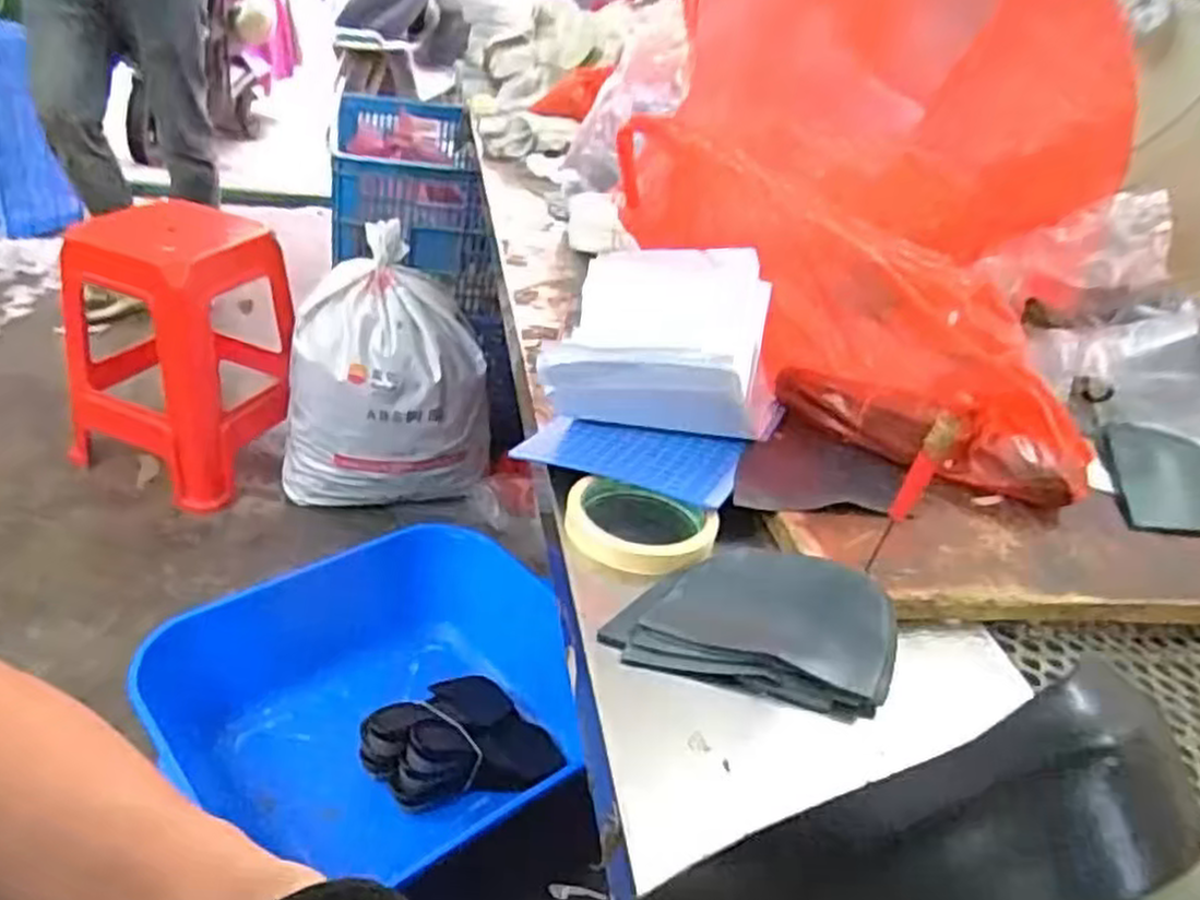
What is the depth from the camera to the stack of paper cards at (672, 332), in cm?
56.7
